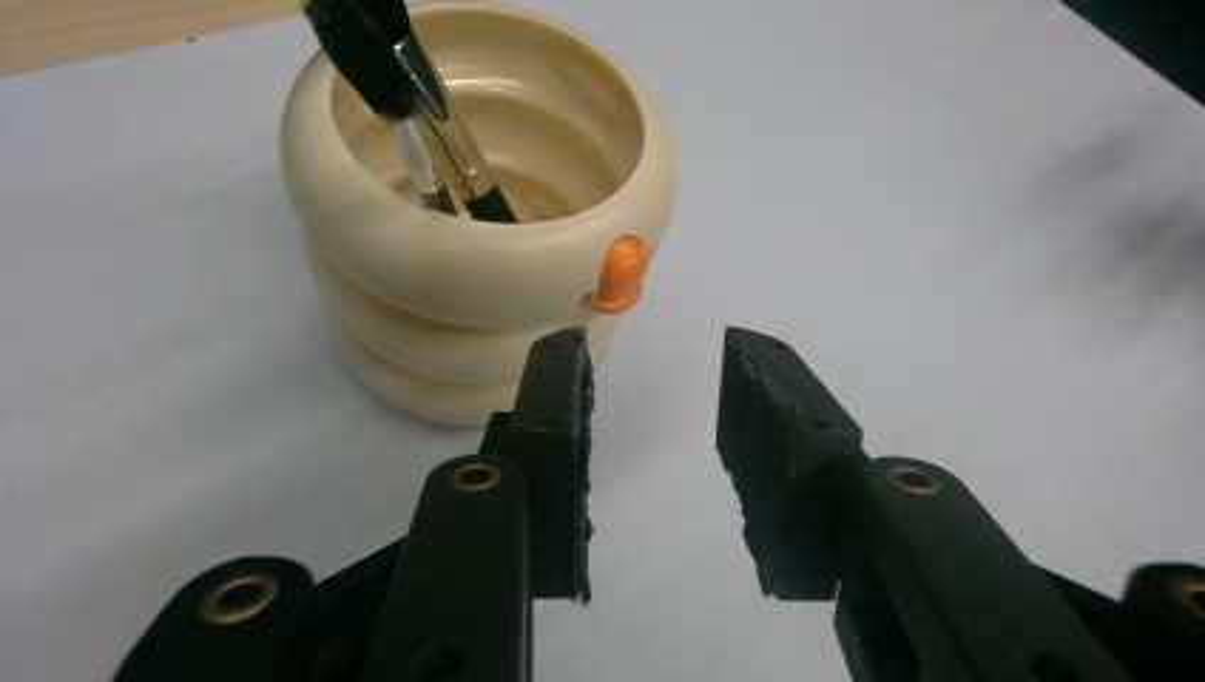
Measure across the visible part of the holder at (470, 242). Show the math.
Physical size ≈ 10.3 cm
Edges: (317, 280), (656, 106)
Apparent size = √((656 - 317)² + (280 - 106)²) = 381 px
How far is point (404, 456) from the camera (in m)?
0.208
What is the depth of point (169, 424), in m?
0.196
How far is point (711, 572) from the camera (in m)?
0.214
